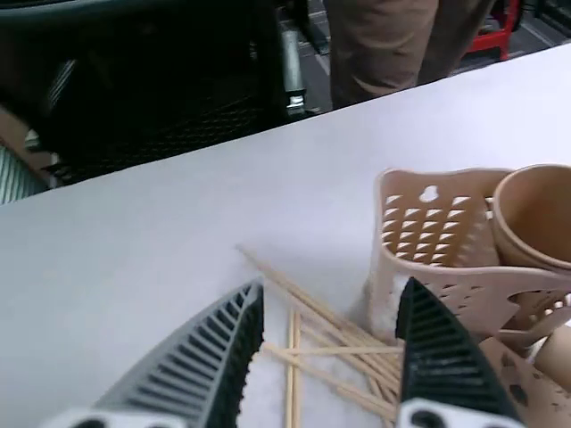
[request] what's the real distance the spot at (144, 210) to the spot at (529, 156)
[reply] Roughly 15.8in.
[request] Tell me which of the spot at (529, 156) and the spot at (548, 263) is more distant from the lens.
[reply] Probably the spot at (529, 156).
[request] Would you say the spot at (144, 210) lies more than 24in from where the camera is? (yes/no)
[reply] No.
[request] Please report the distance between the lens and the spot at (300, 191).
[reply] It's 16.3in away.
